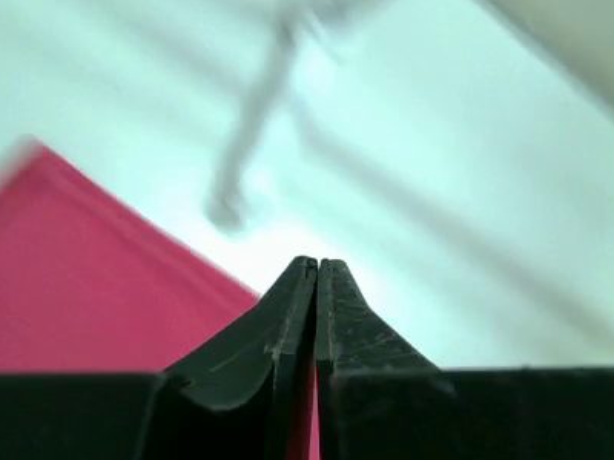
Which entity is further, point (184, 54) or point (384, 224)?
point (384, 224)

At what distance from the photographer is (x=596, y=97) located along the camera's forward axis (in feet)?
2.14

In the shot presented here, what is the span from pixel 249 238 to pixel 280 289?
300 millimetres

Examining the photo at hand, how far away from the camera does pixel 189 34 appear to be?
423mm

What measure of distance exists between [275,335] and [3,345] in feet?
0.97

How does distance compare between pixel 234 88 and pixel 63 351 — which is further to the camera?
pixel 234 88

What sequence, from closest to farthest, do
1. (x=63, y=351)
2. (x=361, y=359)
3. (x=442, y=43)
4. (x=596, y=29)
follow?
(x=361, y=359) → (x=63, y=351) → (x=442, y=43) → (x=596, y=29)

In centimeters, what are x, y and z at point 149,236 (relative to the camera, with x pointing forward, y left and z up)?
(38.5, 9.9, -0.4)

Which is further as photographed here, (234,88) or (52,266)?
(234,88)

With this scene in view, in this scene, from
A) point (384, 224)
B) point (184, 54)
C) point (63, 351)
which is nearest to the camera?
point (63, 351)

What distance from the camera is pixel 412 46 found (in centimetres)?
52.7

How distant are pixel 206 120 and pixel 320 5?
0.12 metres

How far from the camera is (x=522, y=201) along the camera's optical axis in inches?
22.03

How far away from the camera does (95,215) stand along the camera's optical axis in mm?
372

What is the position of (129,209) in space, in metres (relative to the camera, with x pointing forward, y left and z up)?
(0.382, 0.110, 0.013)

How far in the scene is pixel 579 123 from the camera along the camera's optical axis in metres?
0.63

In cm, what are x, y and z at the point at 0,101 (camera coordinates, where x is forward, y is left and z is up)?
(35.9, 18.0, 7.6)

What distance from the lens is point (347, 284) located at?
12.1cm

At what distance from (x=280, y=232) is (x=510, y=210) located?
0.24m

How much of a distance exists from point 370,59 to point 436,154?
10.0 cm

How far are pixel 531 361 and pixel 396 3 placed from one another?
0.34 metres

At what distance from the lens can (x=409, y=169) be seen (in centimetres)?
49.8

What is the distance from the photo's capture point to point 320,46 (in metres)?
0.45
